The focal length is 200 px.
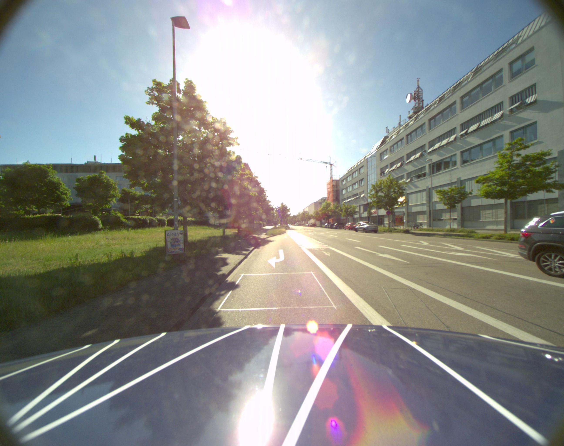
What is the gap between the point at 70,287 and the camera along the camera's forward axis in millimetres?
3905

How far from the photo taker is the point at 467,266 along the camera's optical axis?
22.5ft

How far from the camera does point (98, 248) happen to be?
12310mm

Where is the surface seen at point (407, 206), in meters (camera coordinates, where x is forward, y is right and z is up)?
(36.59, 23.02, 3.41)

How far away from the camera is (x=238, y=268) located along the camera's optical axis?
7.43 metres

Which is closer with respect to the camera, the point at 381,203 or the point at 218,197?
the point at 218,197

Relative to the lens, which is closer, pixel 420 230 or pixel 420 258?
pixel 420 258

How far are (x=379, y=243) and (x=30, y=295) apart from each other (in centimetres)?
1597

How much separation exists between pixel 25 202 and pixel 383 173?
193 feet

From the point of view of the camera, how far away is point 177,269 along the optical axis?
690 centimetres

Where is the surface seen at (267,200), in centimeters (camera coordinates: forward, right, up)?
(4613, -351, 571)

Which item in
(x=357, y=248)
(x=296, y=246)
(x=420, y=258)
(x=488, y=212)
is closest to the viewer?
(x=420, y=258)

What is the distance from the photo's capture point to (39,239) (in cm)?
1726

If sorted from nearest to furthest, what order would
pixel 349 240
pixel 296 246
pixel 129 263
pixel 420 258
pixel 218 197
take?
pixel 129 263
pixel 420 258
pixel 218 197
pixel 296 246
pixel 349 240

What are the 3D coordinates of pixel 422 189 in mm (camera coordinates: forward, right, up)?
(32821, 23069, 5942)

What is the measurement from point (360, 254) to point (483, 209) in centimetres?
2390

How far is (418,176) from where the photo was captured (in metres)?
34.0

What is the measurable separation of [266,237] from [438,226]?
26.5 m

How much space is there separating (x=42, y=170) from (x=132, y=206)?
998 centimetres

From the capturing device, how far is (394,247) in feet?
39.1

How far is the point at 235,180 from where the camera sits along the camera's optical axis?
10.9 meters

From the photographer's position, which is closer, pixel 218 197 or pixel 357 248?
pixel 218 197

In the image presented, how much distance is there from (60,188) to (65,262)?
1080 inches
